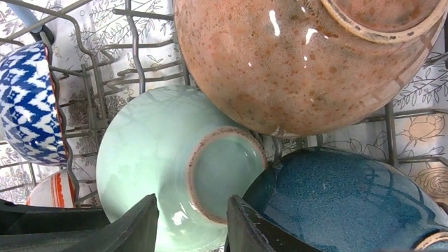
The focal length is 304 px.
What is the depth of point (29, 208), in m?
0.194
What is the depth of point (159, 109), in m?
0.179
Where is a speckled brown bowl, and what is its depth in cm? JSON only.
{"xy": [284, 56], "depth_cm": 11.4}
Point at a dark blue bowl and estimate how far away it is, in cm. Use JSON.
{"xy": [348, 199], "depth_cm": 12.8}
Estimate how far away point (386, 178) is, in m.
0.136
